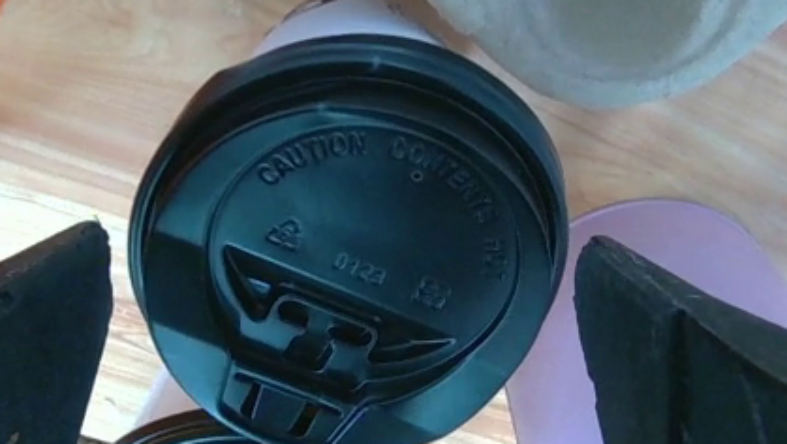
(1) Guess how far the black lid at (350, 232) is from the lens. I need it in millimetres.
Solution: That's 150 millimetres.
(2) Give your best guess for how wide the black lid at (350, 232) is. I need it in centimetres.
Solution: Close to 8 centimetres.
